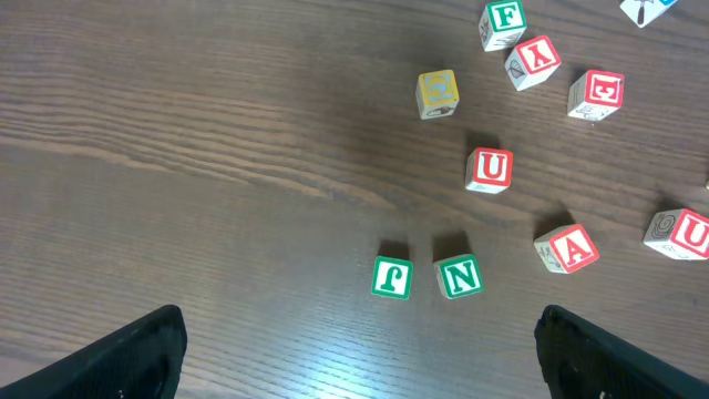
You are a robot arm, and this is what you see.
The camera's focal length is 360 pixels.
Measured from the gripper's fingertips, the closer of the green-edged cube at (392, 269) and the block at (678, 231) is the green-edged cube.
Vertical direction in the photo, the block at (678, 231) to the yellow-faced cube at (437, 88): up.
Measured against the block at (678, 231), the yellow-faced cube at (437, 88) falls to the left in the image.
